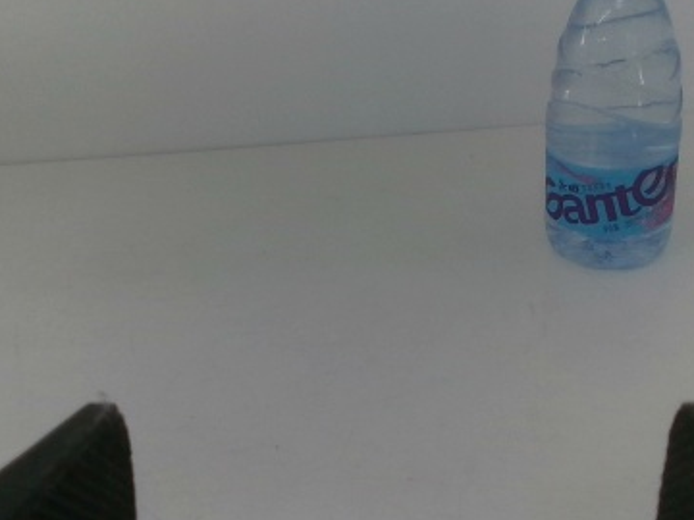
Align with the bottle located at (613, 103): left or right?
Right, that's it.
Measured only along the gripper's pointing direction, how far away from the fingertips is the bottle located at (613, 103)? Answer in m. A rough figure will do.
The bottle located at (613, 103): 0.30 m.
